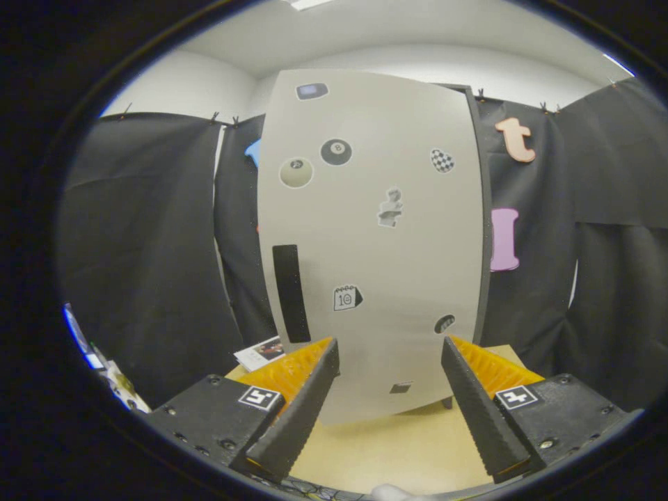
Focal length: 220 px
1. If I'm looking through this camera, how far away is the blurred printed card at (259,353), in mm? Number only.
735
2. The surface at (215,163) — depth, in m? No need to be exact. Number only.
1.07
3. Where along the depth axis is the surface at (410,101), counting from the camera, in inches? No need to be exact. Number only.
11
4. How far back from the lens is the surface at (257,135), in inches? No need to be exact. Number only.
42
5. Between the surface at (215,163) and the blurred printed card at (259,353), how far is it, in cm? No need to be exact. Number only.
114
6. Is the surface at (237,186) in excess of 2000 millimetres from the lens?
No
